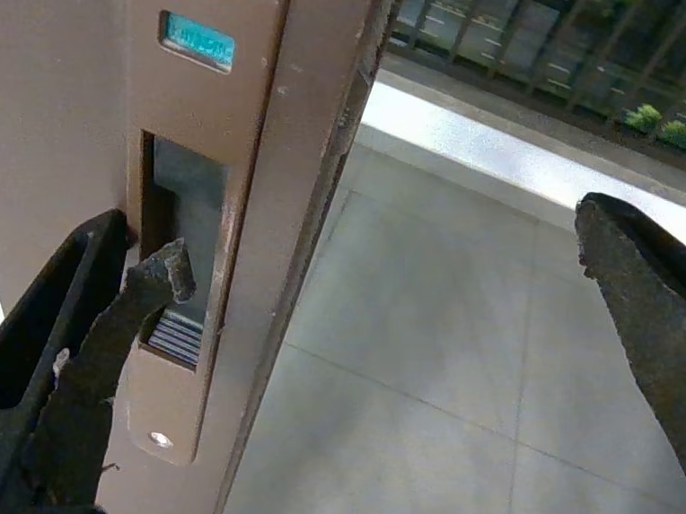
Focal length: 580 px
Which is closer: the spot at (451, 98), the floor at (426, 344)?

The floor at (426, 344)

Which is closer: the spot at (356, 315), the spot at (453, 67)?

The spot at (356, 315)

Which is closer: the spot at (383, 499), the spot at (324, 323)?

The spot at (383, 499)

